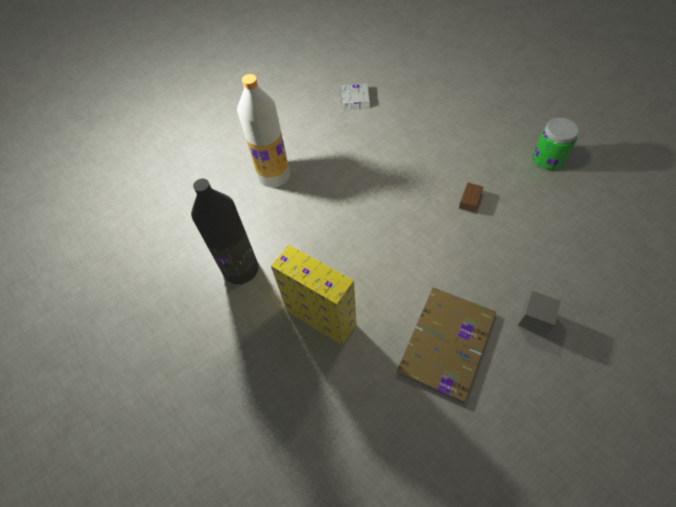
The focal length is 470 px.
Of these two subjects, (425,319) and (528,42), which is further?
(528,42)

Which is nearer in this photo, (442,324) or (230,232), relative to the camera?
(230,232)

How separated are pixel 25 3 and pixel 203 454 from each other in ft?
6.098

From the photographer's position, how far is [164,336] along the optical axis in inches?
41.05

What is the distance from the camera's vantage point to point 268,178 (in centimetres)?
122.0

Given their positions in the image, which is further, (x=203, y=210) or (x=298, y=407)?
(x=298, y=407)

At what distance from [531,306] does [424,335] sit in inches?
8.99

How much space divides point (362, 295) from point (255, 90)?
0.509 m

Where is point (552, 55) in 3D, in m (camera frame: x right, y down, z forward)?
(0.670, -0.620, 1.466)

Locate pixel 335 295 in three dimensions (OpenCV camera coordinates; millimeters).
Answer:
(-4, 75, 842)

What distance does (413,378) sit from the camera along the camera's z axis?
950 mm

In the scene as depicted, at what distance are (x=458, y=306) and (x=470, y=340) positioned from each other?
0.081 meters

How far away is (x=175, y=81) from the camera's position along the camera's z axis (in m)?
1.501

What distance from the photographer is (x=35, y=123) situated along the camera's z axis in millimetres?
1433

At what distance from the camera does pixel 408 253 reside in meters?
1.120

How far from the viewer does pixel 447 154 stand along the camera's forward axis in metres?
1.276

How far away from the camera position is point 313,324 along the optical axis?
1015mm
